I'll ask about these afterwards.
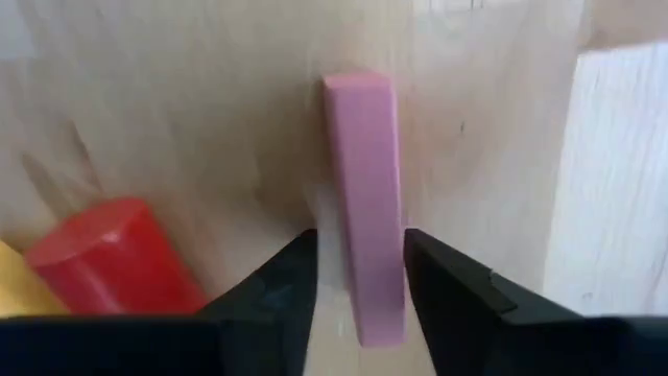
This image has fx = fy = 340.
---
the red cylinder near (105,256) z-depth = 80 millimeters
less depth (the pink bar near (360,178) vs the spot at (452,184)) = The pink bar near (360,178)
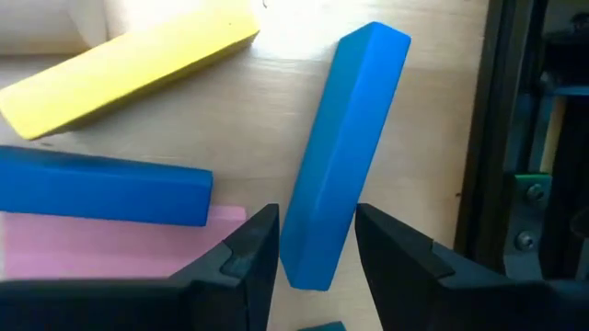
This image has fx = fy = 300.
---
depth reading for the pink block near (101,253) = 99 millimeters
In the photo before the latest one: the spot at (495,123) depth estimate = 97 millimeters
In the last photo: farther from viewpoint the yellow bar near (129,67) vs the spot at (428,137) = The spot at (428,137)
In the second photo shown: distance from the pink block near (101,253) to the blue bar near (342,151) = 87 millimeters
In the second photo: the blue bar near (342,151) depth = 98 millimeters
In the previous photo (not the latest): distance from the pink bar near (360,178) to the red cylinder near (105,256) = 63 millimeters
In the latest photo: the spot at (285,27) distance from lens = 110 millimeters
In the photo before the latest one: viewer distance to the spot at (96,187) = 97 millimeters
